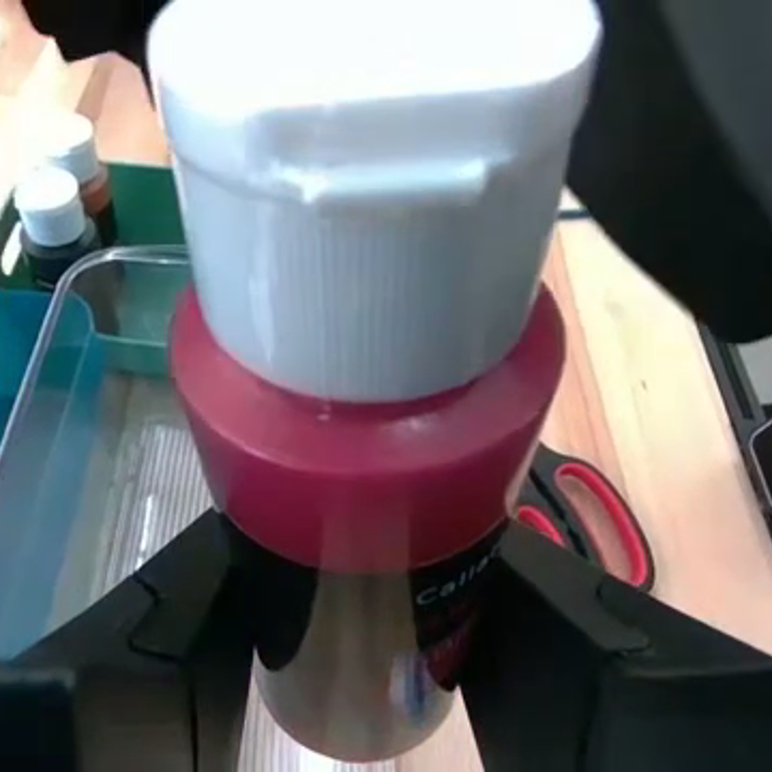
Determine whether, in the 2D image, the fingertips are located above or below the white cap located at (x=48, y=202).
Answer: The fingertips appear below the white cap located at (x=48, y=202) in the 2D image.
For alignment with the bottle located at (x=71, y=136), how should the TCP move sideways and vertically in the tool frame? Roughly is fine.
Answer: Just 4 inches to the left and 2 inches up.
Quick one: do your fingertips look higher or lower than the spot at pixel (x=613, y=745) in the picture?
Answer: The fingertips are higher in the picture.
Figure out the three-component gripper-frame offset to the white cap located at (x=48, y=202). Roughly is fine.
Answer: The move is 4 inches to the left, 1 inch up and 8 inches forward.
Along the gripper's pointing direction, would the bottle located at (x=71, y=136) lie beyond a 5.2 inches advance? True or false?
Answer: True.
